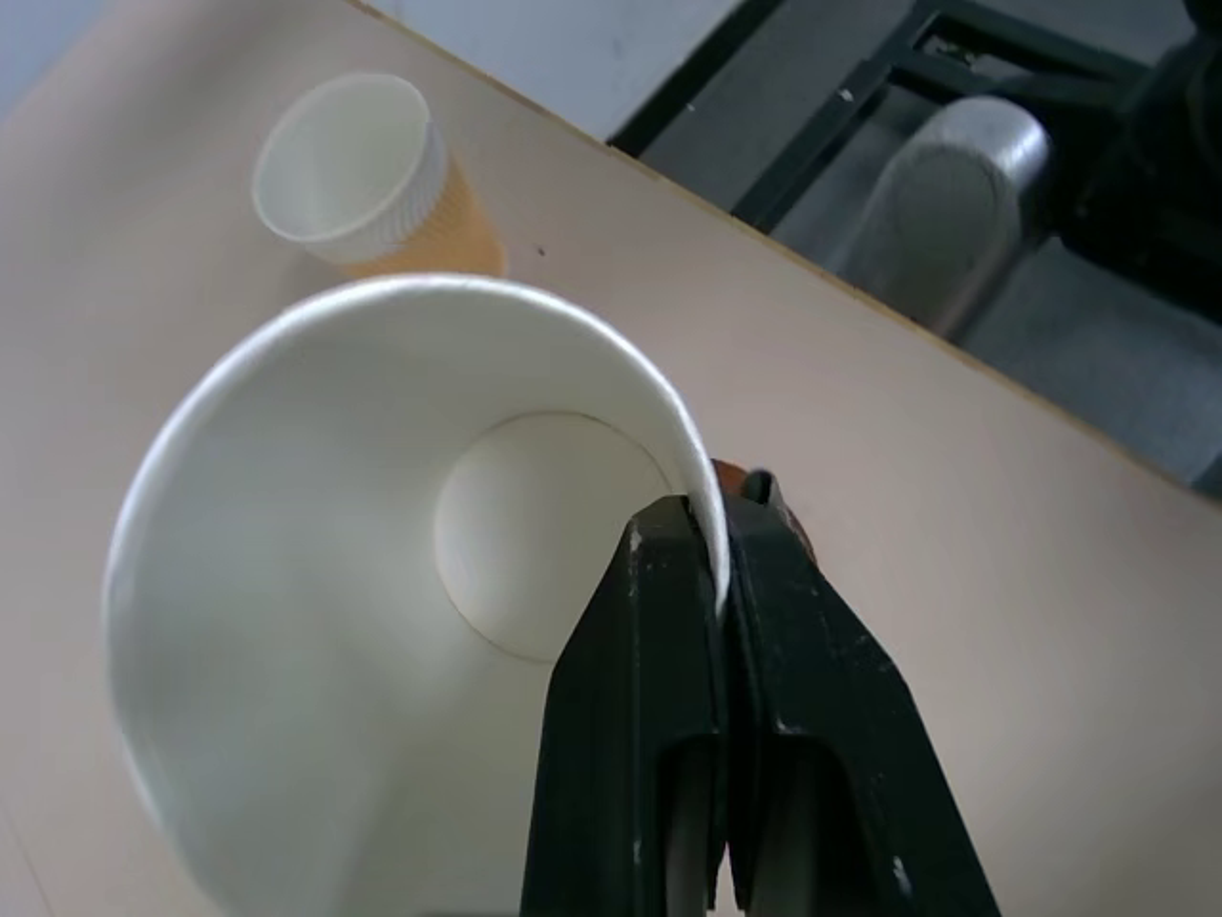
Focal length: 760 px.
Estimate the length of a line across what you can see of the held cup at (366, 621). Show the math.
True size ≈ 7.1 cm
Endpoints: (202, 881), (568, 304)
Size in pixels = √((568 - 202)² + (881 - 304)²) = 683 px
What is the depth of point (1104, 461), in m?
0.244
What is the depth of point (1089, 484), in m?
0.244
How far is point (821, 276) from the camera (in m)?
0.291
